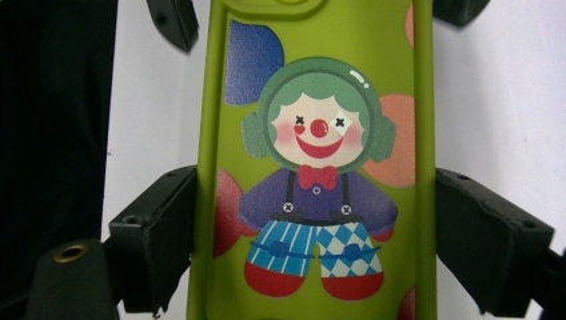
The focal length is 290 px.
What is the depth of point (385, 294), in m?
0.081
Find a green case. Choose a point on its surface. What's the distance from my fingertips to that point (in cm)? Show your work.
Where the fingertips would meet: pixel (305, 177), depth ≈ 11.2 cm
Green case: pixel (315, 250), depth ≈ 8.2 cm
Forward = object depth − fingertip depth = 8.2 − 11.2 = -3.0 cm
Right of the fingertips ≈ 0.0 cm
Down from the fingertips ≈ 1.9 cm
Total distance = √(forward² + right² + down²) = √((-3.0)² + 0.0² + 1.9²) = 3.6 cm
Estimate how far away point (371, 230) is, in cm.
8.2
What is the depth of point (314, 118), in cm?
8.4
